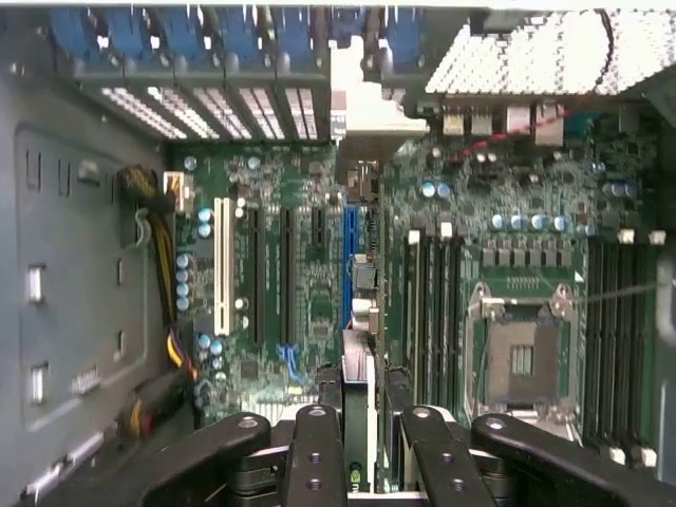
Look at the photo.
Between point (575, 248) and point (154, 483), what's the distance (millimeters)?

282

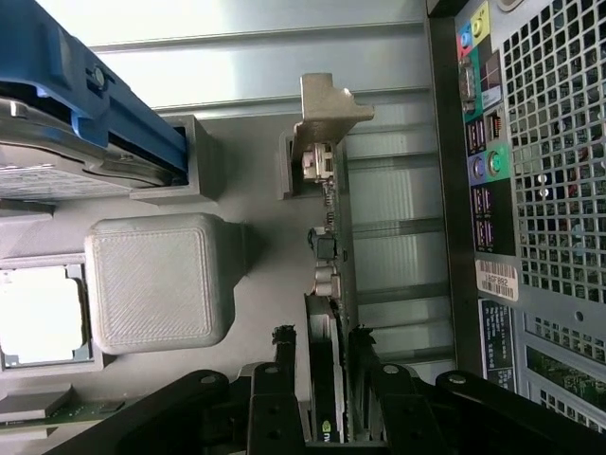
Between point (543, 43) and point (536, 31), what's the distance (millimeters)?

7

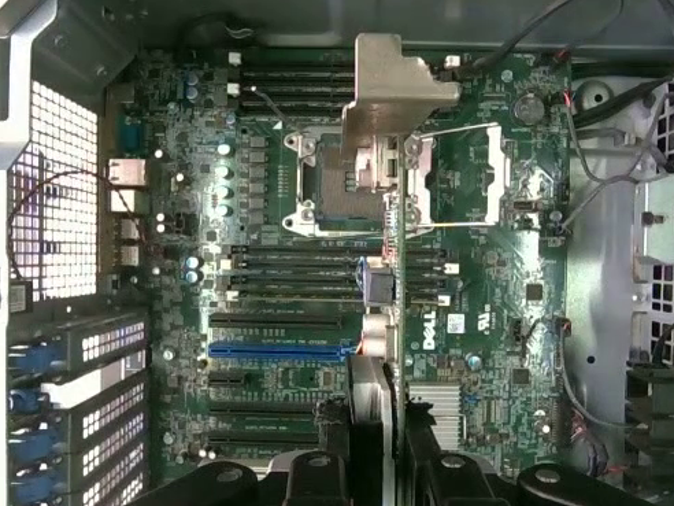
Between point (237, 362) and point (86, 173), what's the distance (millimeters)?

155

